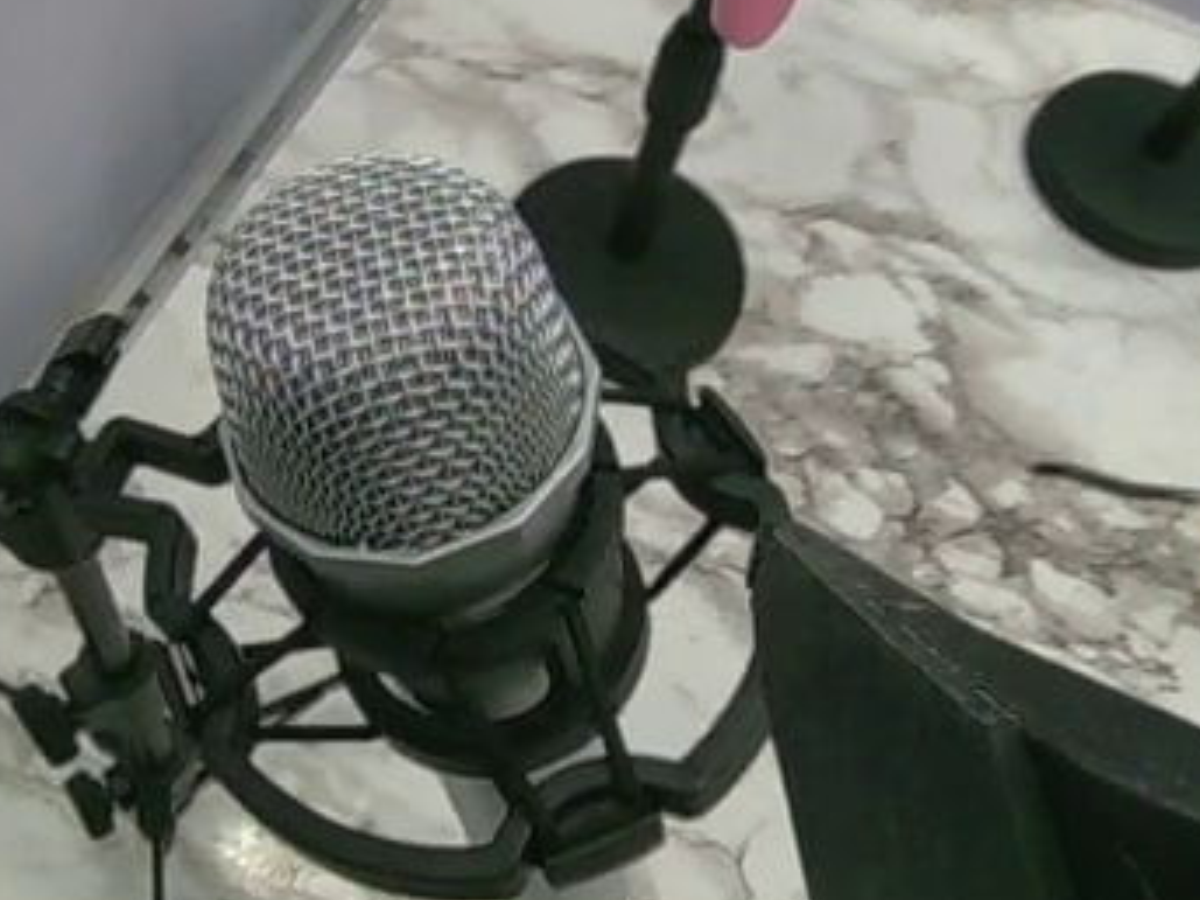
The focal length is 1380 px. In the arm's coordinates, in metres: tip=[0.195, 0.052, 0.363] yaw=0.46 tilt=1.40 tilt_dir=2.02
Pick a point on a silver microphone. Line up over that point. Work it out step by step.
Silver microphone: at (404, 400)
Going straight down, the gripper lands at: (350, 681)
Gap right in the image ≈ 0.004 m
Gap up in the image ≈ 0.018 m
Image right, in the arm's axes = (cos(yaw), sin(yaw)) = (cos(0.46), sin(0.46)) = (0.896, 0.444)
Image up, in the arm's axes = (-sin(yaw), cos(yaw)) = (-0.444, 0.896)
Move = gap right × image right + gap up × image up = 0.004 × (0.896, 0.444) + 0.018 × (-0.444, 0.896) = (-0.004, 0.018) m
Target = tip + move = (0.195, 0.052) + (-0.004, 0.018) = (0.191, 0.070) m
Length of the move = √((-0.004)² + 0.018²) = 0.018 m
Already lined up (within 0.02 m)? 0.018 < 0.02, so yes
